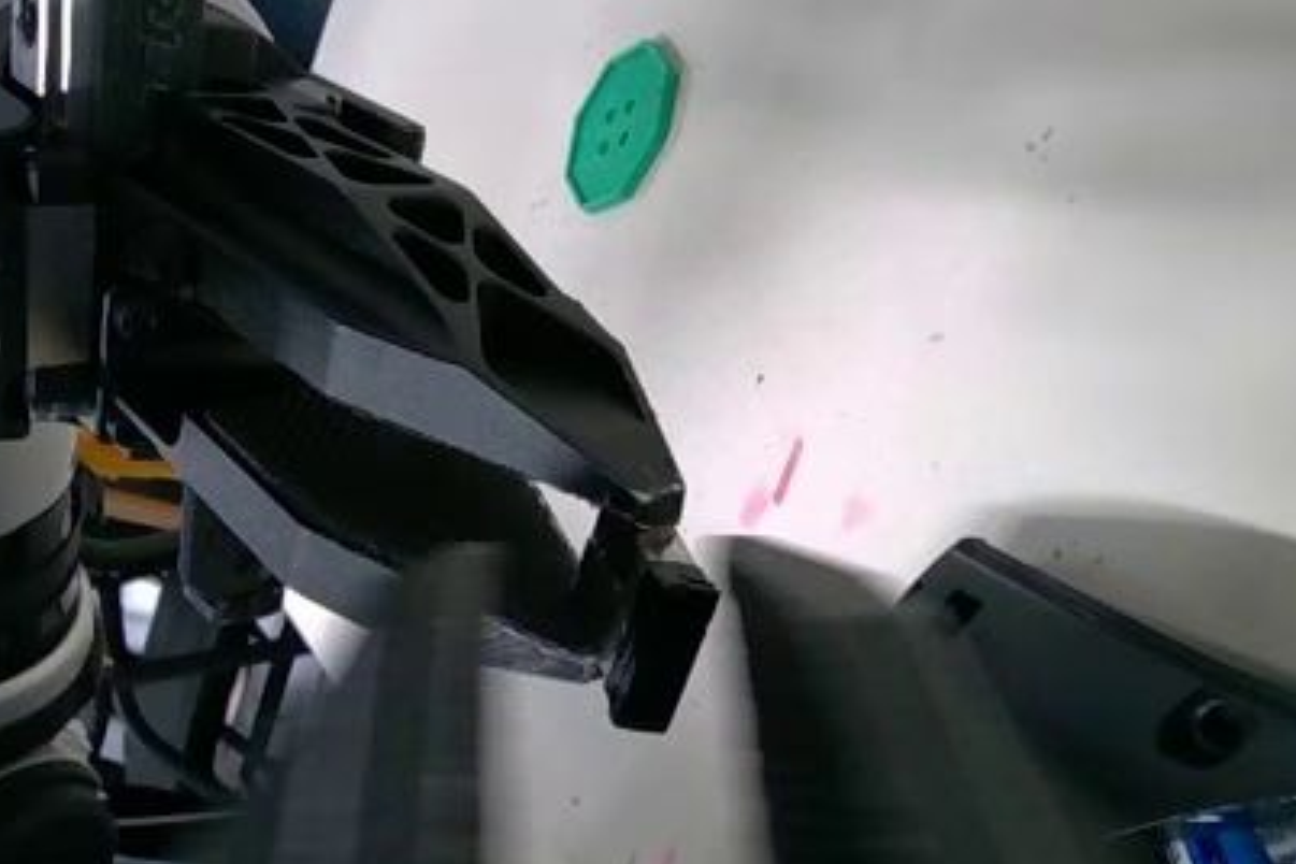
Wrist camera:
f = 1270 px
What's the camera's distance to the thing at column 652, row 630 (centimetres)? Tell me briefly.
Approximately 10.7 centimeters.

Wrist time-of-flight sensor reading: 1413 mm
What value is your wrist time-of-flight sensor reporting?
My wrist time-of-flight sensor reads 1413 mm.

Tell me how long the thing at column 652, row 630 is, end to end. (in centimetres) Tell me briefly.
About 1.6 centimeters.

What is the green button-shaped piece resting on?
The white surface

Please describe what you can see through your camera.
A black robotic gripper holds a small black block near another pair of blurred gripper fingers, above a white surface with pink marks and a green button-shaped piece with four holes.

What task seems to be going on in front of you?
Handling a small black block

